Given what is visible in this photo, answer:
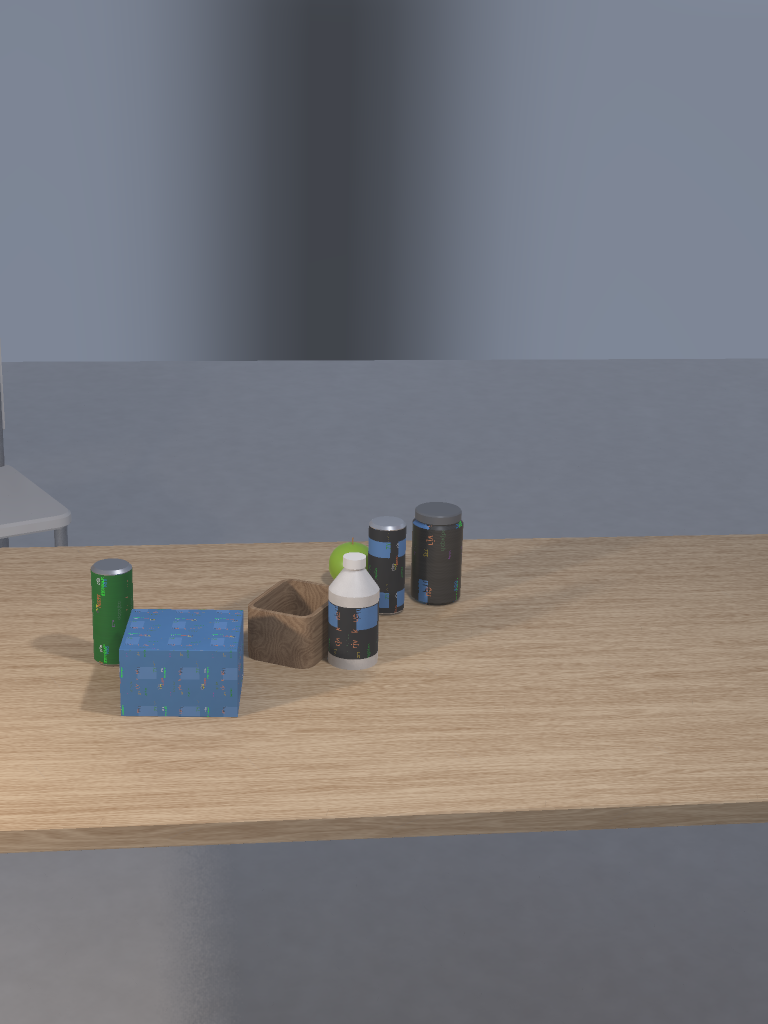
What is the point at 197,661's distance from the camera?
193.2cm

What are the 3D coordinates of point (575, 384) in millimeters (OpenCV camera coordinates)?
(764, -508, 6390)

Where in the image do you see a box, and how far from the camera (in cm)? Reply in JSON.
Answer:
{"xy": [182, 663], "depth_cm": 193.3}

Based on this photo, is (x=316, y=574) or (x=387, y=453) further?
(x=387, y=453)

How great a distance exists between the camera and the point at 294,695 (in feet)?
6.631

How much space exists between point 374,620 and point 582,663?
0.287m

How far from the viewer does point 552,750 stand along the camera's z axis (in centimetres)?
189.5

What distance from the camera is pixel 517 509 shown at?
4885 millimetres

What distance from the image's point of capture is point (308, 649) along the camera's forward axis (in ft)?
6.862

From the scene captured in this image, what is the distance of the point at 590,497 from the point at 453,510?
2.771m

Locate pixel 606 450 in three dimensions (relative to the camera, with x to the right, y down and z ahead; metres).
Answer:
(0.766, -0.212, 5.514)

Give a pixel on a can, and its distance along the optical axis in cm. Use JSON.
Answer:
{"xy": [388, 561], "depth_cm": 224.8}

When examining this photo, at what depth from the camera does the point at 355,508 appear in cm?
485.7

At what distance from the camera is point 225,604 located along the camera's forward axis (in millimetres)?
2303

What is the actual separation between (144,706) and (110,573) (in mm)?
194

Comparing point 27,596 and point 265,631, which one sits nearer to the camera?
point 265,631

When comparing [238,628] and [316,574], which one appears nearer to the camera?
[238,628]

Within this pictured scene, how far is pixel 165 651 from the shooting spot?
6.322ft
